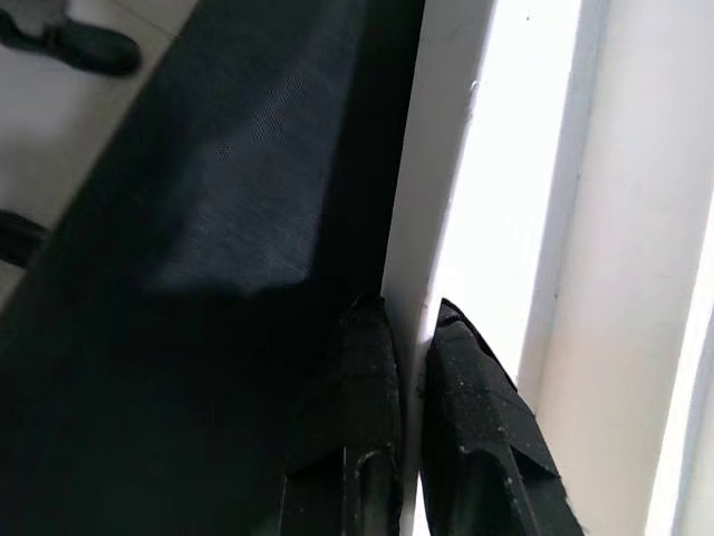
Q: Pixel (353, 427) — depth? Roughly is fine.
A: About 6 cm
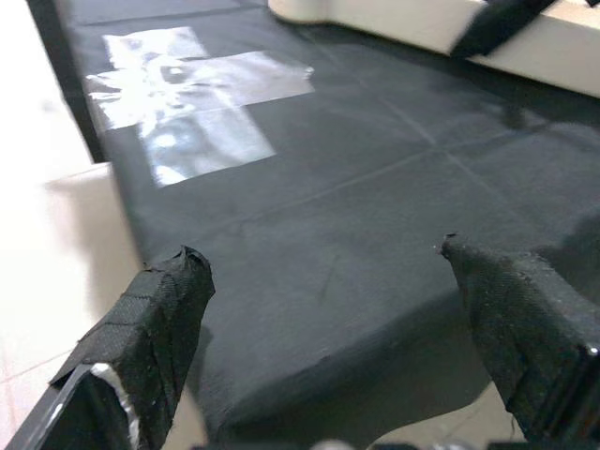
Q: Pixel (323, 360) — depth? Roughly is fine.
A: About 14 cm
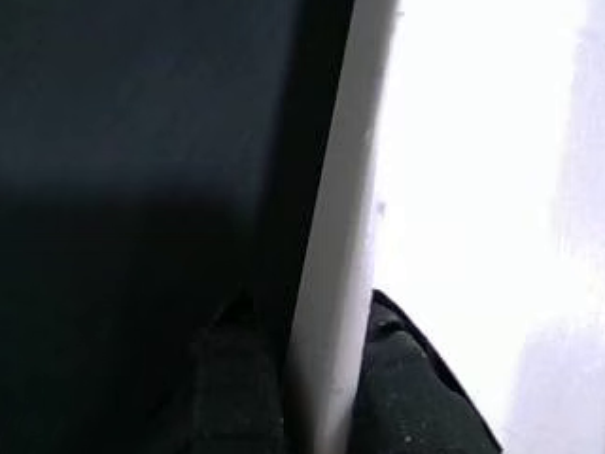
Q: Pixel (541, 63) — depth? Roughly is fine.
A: About 16 cm
